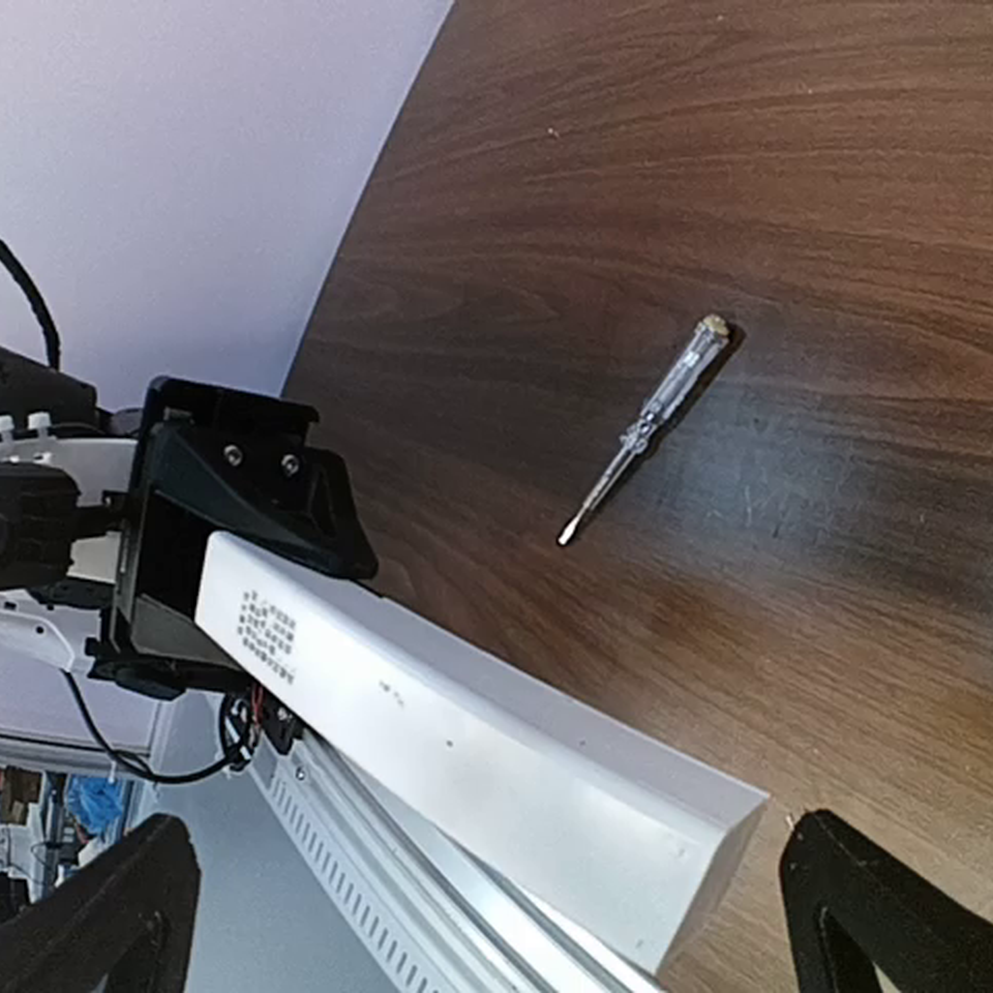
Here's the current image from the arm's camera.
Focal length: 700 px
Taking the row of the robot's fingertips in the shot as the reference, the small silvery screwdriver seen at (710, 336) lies above it.
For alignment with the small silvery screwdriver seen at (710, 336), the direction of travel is right.
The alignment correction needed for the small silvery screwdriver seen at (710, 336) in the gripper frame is 10.1 centimeters to the right and 3.1 centimeters up.
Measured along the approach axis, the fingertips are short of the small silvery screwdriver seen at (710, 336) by 23.9 centimeters.
